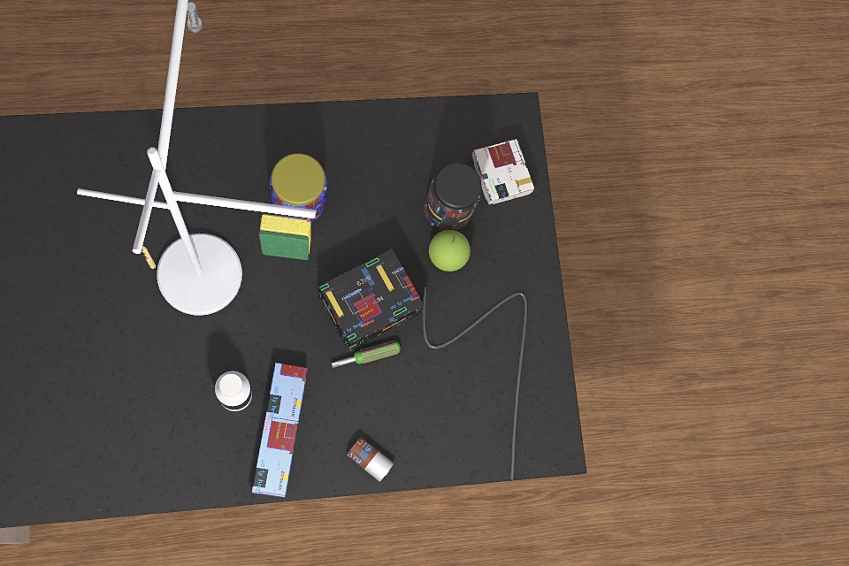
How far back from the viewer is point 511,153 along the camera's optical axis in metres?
1.622

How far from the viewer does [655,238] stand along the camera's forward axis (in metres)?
2.290

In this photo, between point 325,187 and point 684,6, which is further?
point 684,6

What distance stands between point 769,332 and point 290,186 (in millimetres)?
1235

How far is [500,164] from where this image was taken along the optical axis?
161.5 centimetres

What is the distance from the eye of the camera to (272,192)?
4.950 ft

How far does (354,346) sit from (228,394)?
8.03 inches

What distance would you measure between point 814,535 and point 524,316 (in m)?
0.995

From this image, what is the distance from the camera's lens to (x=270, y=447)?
1467mm

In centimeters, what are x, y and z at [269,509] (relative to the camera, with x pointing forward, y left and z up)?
(206.5, 30.4, -44.4)

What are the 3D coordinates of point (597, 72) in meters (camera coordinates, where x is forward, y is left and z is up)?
(2.370, -0.389, 0.474)

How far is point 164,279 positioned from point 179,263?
1.25 inches

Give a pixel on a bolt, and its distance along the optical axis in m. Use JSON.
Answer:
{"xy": [194, 19], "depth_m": 1.153}

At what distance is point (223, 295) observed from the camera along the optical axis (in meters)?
1.534

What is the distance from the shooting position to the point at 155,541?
6.651 feet

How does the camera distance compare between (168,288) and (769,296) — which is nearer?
(168,288)

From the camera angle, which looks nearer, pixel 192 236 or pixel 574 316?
pixel 192 236

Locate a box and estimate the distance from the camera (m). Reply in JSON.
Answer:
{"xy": [502, 172], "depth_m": 1.613}

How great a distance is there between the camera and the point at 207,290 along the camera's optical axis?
60.35 inches
